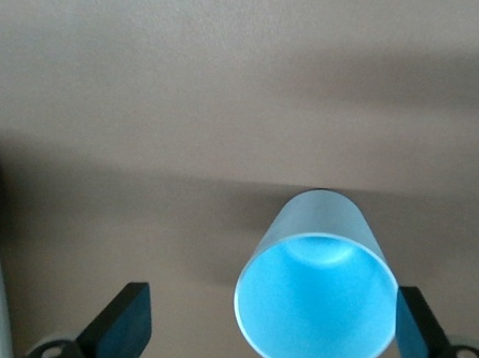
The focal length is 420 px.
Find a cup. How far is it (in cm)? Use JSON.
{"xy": [318, 301], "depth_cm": 23.6}
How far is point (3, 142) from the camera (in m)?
0.266
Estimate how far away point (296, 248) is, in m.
0.270
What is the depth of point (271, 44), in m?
0.242
